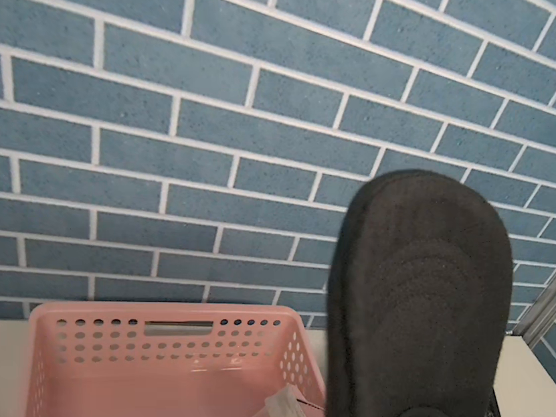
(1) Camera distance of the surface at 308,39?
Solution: Close to 424 mm.
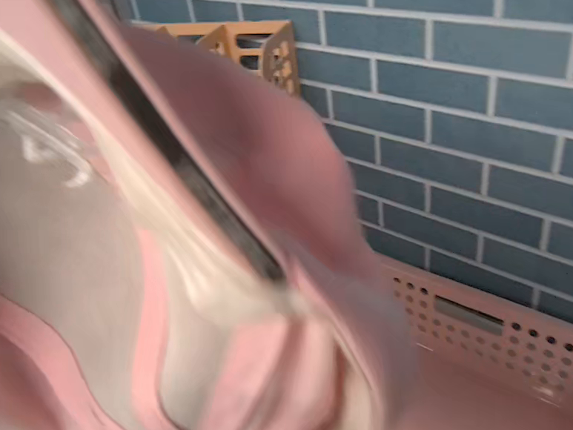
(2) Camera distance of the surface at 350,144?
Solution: Close to 604 mm.
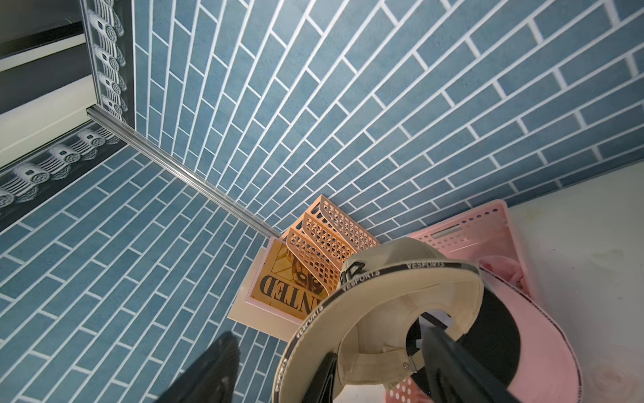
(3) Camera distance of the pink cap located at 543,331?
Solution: Close to 263 mm.
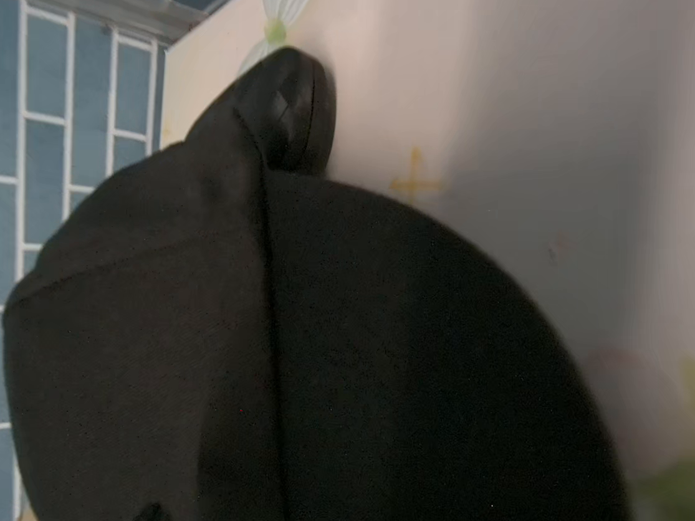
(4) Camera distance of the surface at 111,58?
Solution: Close to 412 mm.
